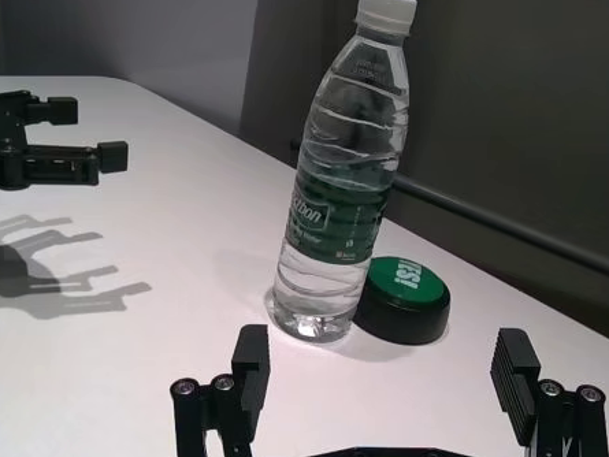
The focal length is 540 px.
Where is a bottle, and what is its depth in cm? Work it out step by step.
Location: (357, 119)
Endpoints: (300, 151), (392, 178)
Span in pixels = √((392 - 300)² + (178 - 151)²) = 96 px
Physical span ≈ 5.9 cm
Distance from the camera = focal length · physical span / span in pixels = 540 · 5.9 / 96 = 33.2 cm
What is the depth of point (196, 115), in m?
0.770
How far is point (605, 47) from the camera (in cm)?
82.1
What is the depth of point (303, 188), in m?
0.338
